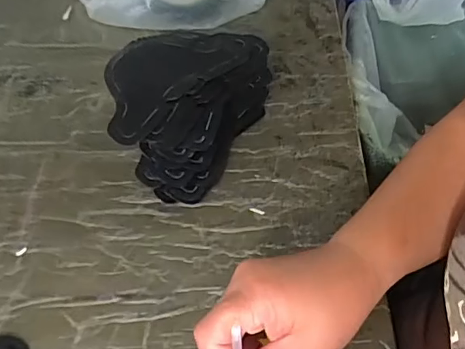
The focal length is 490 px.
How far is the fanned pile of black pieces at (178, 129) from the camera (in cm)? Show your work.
Endpoints: (187, 32), (187, 204)
Real size ≈ 16.5 cm
Size in the image = 204 − 32 = 172 px
Depth = focal length × real size ÷ size in the image = 490 × 16.5 ÷ 172 = 47.0 cm
